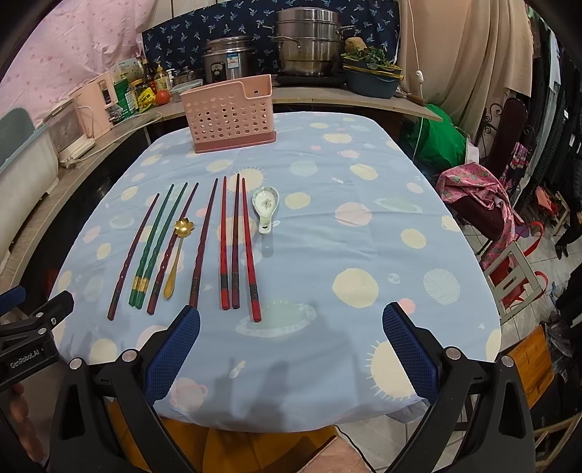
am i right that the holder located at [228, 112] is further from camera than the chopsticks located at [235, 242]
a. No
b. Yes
b.

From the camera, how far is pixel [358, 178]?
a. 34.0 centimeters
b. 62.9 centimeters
a.

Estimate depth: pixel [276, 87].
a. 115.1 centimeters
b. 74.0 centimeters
b.

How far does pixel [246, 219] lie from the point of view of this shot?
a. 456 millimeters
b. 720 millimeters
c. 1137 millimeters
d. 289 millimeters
d.

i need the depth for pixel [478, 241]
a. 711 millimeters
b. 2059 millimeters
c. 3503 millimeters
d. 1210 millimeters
d.

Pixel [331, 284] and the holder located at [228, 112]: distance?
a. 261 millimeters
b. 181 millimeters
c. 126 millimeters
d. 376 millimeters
d.

